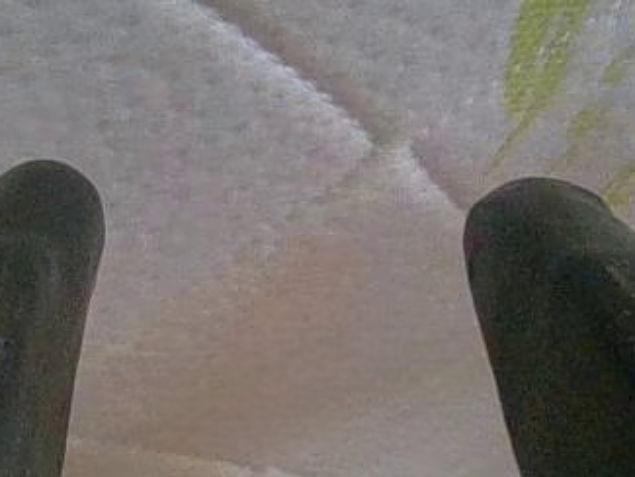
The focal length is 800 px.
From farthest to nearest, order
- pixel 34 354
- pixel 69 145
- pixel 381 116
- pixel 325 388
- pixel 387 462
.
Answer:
pixel 387 462, pixel 325 388, pixel 381 116, pixel 69 145, pixel 34 354

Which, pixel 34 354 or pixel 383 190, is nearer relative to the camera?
pixel 34 354

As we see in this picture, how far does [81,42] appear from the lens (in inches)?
3.90

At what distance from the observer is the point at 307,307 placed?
171mm

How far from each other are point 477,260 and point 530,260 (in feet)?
0.063

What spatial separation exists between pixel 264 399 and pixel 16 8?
0.422ft

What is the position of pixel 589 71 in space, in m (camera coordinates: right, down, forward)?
(0.048, -0.030, 0.146)

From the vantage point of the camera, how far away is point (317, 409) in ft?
0.708

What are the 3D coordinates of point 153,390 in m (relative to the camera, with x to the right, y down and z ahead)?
(-0.036, 0.033, 0.175)

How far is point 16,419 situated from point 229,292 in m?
0.093

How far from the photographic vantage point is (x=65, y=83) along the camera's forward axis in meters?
0.103

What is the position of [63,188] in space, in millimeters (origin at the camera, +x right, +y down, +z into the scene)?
(-34, -7, 105)

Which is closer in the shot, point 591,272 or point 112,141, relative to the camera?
point 591,272

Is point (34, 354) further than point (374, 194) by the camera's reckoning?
No

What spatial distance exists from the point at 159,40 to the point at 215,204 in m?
0.036

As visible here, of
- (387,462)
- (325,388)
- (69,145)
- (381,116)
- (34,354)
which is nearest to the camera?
(34,354)

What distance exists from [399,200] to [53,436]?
91 mm

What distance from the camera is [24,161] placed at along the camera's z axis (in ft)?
0.364

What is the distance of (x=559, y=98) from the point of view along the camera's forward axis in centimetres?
14.9

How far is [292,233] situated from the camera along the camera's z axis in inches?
5.82

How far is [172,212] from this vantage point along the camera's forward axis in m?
0.131

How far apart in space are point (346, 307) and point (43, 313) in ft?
0.356

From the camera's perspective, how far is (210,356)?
172mm
